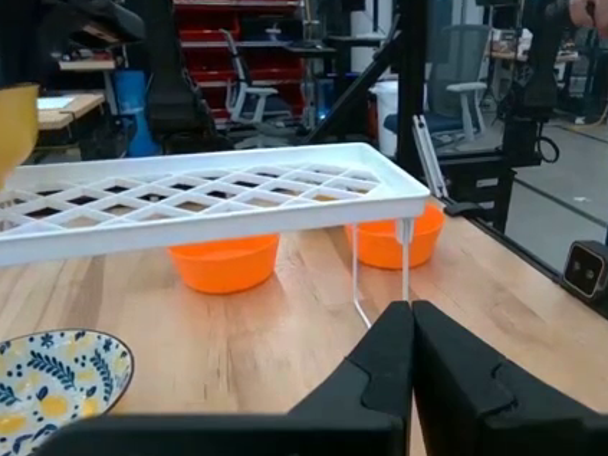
Is the floral mini bowl at <46, 379> most distant from the right or left edge of the photo?
Answer: Right
Hit the floral mini bowl at <46, 379> sideways toward the nearest side edge of the frame. Which way is that, right or left?
Answer: Left
